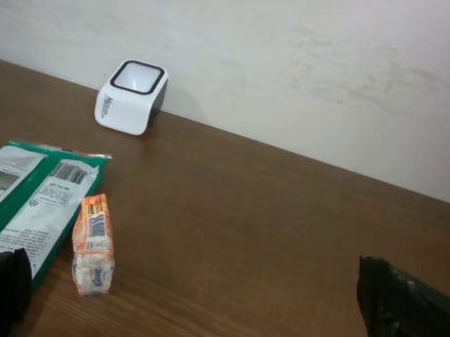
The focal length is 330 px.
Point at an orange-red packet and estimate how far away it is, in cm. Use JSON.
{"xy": [92, 269], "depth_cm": 26.1}
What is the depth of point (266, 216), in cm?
43.1
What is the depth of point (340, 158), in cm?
60.5
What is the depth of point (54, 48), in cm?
68.1
